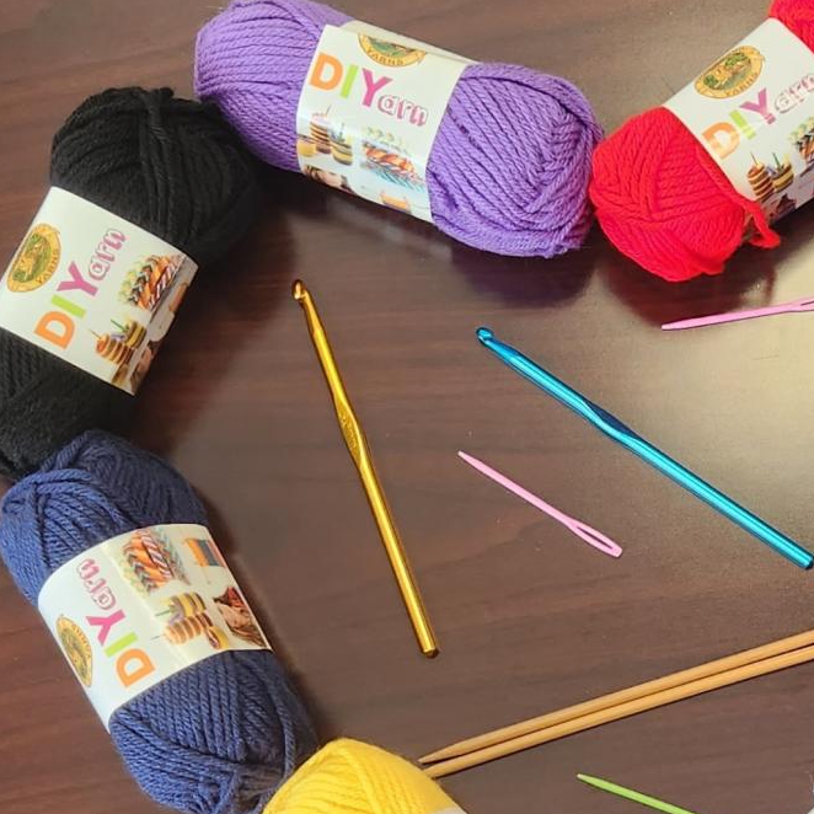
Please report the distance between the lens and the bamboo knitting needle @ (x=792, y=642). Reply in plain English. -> 71.5 cm.
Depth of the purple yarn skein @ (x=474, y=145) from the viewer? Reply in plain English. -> 72.1 cm.
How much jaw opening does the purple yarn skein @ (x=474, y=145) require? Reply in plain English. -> I'd put it at 6.1 cm.
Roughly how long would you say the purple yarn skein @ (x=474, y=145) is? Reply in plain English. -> My estimate is 15.5 cm.
